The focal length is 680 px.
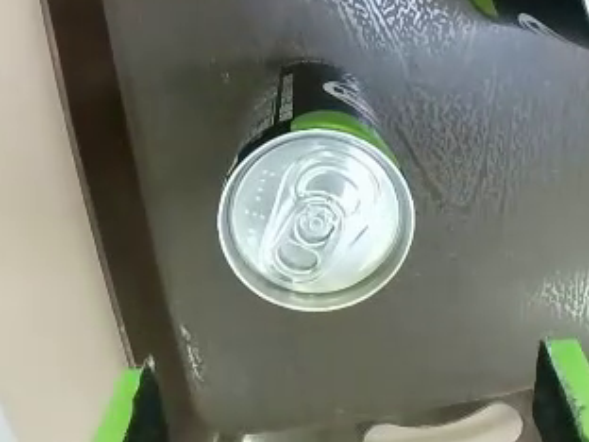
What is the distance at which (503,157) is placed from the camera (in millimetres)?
299

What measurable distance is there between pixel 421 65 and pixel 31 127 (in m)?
0.174

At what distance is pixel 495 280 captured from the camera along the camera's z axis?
0.323 meters

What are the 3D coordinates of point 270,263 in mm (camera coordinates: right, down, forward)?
(-6, 11, 183)

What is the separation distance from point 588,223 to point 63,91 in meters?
0.247

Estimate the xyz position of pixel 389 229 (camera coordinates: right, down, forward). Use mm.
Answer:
(25, 2, 179)

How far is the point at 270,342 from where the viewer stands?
33.2 cm

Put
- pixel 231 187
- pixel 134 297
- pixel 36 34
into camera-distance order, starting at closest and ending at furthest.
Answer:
1. pixel 231 187
2. pixel 36 34
3. pixel 134 297

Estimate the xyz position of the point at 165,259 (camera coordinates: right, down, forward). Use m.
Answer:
(-0.060, 0.018, 0.313)

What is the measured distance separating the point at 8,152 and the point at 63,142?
28 millimetres

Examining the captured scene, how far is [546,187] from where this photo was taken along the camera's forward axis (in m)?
0.306

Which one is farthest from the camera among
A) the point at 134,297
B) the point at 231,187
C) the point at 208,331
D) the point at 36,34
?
the point at 208,331

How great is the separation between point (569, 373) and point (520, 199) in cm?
20.2

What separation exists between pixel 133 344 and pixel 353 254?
0.161m

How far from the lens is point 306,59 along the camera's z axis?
0.918 ft

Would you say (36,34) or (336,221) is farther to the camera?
(36,34)

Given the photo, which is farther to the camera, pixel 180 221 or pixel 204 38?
pixel 180 221

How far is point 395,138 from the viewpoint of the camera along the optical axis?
294 mm

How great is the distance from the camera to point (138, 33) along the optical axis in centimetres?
27.3

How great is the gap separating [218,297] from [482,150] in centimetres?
14.0

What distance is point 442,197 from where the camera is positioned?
306mm

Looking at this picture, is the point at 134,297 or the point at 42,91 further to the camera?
the point at 134,297

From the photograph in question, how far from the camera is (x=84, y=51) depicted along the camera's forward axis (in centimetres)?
26.3
